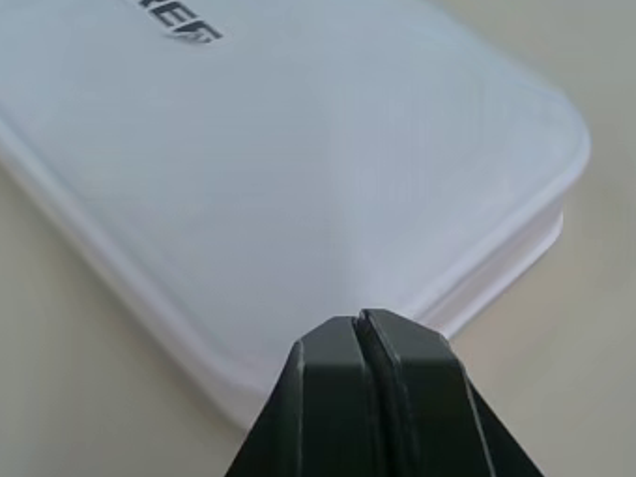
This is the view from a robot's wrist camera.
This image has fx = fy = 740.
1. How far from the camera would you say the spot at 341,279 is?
Its depth is about 11.5 cm.
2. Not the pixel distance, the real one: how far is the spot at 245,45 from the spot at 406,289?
approx 6.4 cm
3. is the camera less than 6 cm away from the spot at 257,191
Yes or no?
No.
